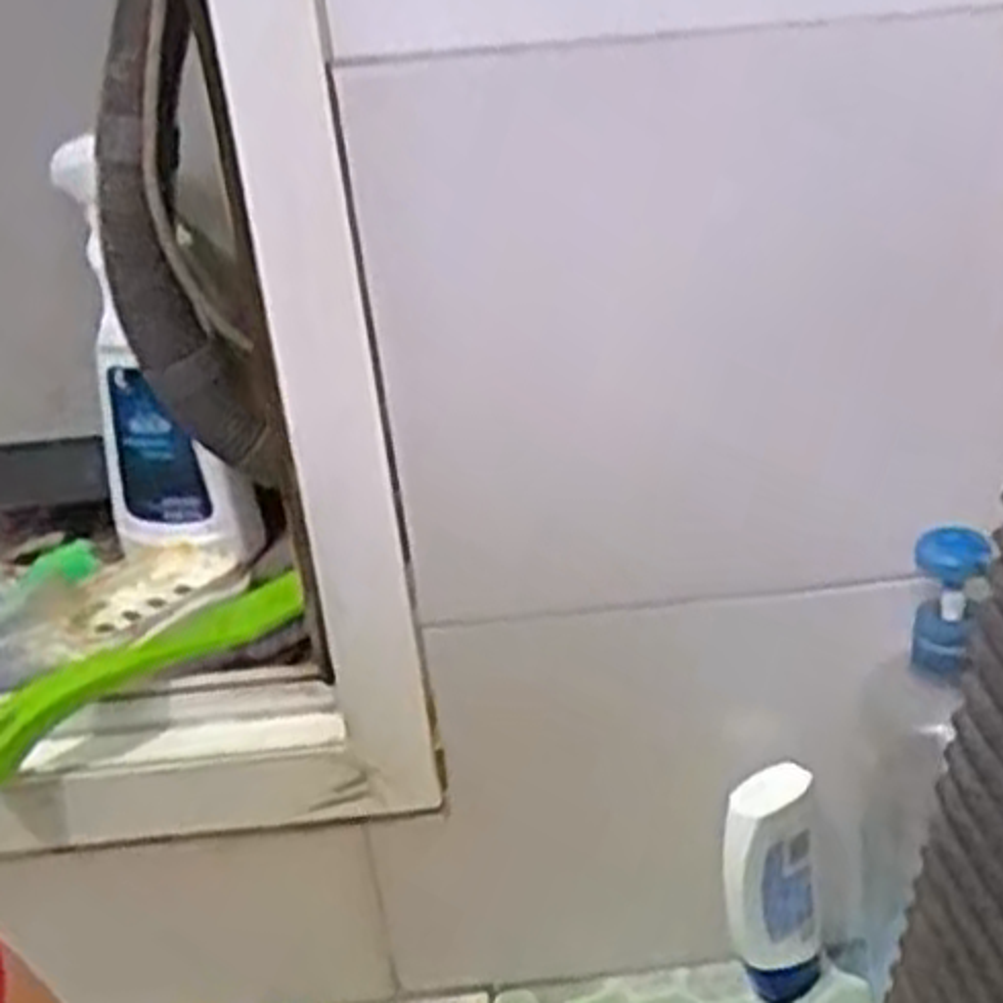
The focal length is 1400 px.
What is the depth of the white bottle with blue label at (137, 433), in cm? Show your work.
Edges: (70, 139), (206, 549)
Actual size ≈ 25.4 cm
Size in the image = sqrt((206 - 70)^2 + (549 - 139)^2) = 432 px
Distance = focal length * actual size / size in the image = 1400 * 25.4 / 432 = 82.3 cm
